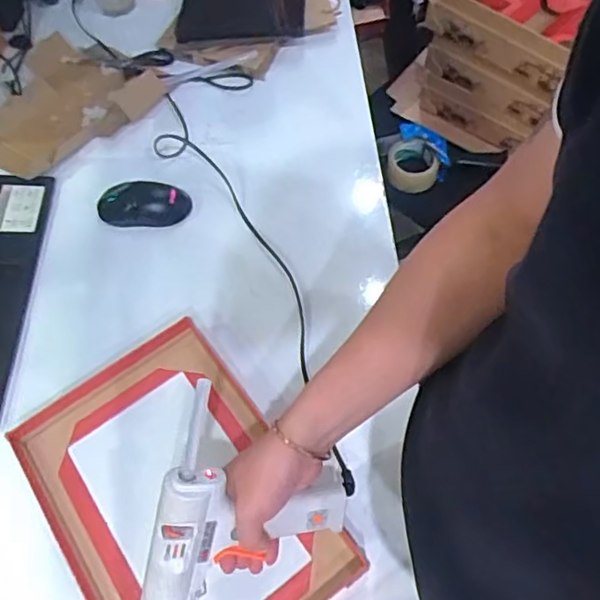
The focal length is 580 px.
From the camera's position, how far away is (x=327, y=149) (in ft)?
2.753

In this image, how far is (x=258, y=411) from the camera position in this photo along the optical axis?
627 mm

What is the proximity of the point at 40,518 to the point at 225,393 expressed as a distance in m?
0.221

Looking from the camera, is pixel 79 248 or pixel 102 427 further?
pixel 79 248

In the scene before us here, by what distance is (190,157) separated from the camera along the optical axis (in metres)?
0.810

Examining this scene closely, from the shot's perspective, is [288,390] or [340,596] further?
[288,390]

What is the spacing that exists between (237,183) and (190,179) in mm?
63

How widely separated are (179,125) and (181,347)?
332 millimetres

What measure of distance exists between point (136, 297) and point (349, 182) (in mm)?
329

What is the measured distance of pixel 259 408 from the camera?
0.631 metres

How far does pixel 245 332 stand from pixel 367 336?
26.9cm

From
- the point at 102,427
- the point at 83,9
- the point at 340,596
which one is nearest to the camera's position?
the point at 340,596

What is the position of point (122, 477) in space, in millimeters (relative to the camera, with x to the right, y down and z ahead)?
(-187, 187, 616)

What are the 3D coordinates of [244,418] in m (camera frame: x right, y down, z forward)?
(-0.060, 0.127, 0.626)

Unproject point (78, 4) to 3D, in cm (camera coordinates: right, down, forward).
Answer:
(-36.5, -48.7, 96.4)

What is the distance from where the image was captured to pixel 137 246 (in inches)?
29.62

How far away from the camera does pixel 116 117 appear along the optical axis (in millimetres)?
851

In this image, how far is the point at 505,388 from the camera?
0.923 feet

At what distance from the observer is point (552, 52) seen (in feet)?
2.991

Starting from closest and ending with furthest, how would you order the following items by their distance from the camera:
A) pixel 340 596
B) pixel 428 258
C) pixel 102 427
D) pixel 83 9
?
pixel 428 258, pixel 340 596, pixel 102 427, pixel 83 9

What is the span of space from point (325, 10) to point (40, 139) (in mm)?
475

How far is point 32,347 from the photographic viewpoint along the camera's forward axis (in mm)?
670

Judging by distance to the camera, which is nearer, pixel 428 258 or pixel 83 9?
pixel 428 258
